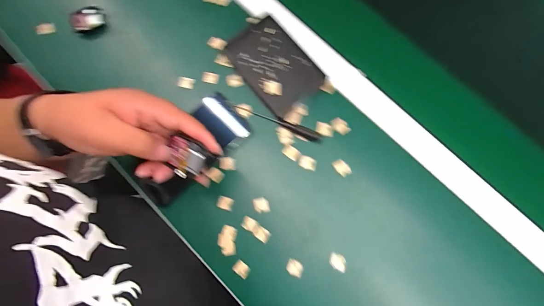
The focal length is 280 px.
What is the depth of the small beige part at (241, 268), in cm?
35.9
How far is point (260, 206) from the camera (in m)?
0.37
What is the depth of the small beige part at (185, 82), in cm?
40.9
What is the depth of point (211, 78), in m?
0.41
